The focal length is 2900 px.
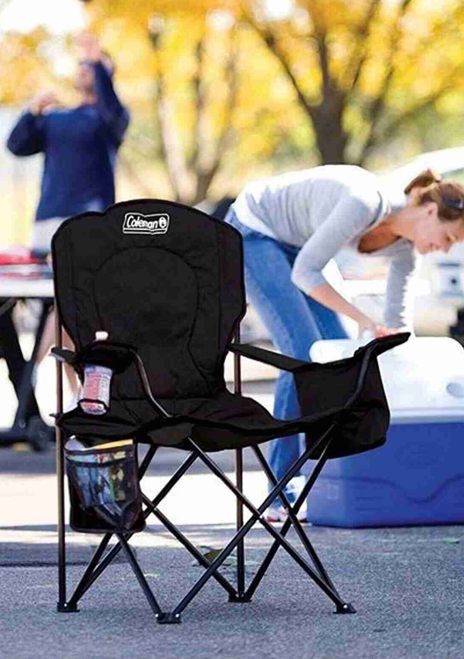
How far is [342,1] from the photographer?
3104cm

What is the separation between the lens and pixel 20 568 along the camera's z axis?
9536mm

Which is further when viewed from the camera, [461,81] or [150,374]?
[461,81]

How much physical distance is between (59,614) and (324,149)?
82.6 feet

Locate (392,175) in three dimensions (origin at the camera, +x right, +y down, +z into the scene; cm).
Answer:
(79, -76, 1432)

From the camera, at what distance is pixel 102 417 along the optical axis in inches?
325

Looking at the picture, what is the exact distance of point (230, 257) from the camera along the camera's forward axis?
8926 mm

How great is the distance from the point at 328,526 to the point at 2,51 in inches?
909

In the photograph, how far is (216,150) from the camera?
39.9 m

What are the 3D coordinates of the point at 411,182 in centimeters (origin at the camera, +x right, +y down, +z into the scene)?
(69, -56, 1108)

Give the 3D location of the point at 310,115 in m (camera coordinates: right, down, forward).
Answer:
(0.91, -2.46, 33.36)

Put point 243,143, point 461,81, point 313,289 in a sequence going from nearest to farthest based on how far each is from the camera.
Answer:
point 313,289, point 461,81, point 243,143

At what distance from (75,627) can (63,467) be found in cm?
80

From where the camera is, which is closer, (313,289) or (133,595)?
(133,595)

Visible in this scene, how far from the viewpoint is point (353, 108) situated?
53838 mm

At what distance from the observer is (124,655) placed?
7.40 m

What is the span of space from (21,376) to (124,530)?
22.6 ft

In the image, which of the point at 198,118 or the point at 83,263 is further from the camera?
the point at 198,118

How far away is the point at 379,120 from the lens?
128 ft

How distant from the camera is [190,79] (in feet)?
124

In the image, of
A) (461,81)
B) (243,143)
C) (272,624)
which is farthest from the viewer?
(243,143)

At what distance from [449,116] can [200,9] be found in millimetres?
31725

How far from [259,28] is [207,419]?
78.5 ft
